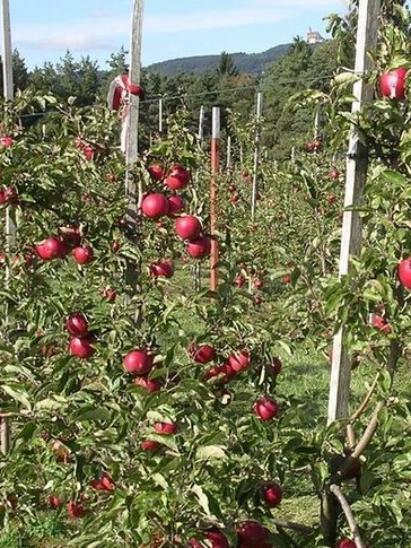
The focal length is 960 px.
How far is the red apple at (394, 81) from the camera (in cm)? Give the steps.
Edge pixels: (397, 67), (397, 100)
Actual span ≈ 8.3 cm
Span in the image = 100 - 67 = 33 px
Depth = focal length × actual span / span in the image = 960 × 8.3 / 33 = 241.5 cm
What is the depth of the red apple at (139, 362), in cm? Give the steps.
Edge pixels: (122, 362), (153, 362)
Actual span ≈ 9.4 cm
Span in the image = 153 - 122 = 31 px
Depth = focal length × actual span / span in the image = 960 × 9.4 / 31 = 291.1 cm
